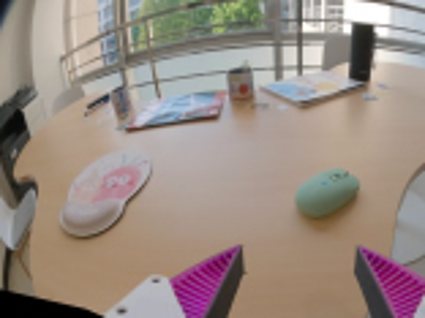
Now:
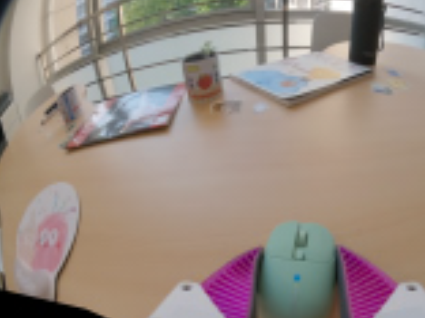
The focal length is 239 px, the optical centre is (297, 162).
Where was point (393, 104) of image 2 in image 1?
[376, 106]
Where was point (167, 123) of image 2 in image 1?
[217, 114]
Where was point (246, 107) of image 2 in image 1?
[272, 107]
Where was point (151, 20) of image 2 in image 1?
[176, 36]
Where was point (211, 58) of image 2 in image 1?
[248, 72]
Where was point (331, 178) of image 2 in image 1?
[326, 144]
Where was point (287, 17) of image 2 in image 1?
[301, 39]
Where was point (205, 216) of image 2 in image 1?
[250, 160]
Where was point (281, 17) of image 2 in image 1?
[296, 39]
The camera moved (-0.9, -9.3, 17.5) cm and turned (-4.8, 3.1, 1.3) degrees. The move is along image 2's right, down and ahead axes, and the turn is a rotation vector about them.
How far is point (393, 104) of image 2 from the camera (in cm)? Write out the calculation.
Same point in image 1: (376, 106)
Lens distortion: too large to triangulate
Depth ≈ 42.6 cm
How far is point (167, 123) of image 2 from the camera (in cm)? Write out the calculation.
Same point in image 1: (217, 114)
Lens distortion: too large to triangulate
Depth ≈ 35.6 cm
